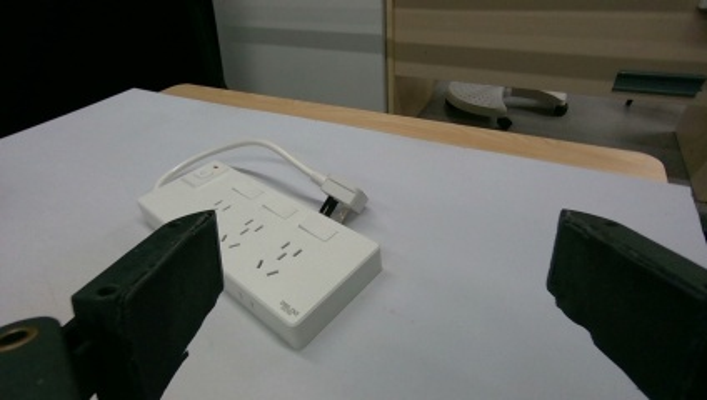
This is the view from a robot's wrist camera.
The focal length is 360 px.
depth of the plug at pixel (344, 200):
29.8 centimeters
estimated depth of the strip at pixel (257, 245):
26.4 centimeters
the spot at pixel (687, 42) observed depth:
109.4 centimeters
